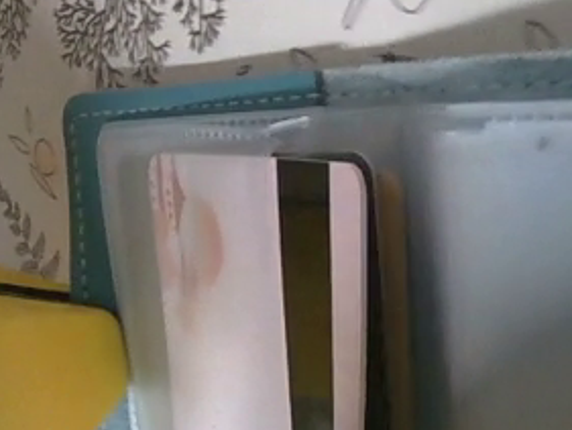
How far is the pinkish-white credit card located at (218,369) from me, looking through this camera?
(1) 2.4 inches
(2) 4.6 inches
2
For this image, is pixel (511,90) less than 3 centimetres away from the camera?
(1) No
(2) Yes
1
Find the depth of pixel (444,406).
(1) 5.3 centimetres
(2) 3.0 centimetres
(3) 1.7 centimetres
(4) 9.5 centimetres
4
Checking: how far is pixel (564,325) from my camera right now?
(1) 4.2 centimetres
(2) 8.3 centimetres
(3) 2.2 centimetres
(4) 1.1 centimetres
2
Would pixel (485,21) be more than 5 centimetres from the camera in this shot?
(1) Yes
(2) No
1
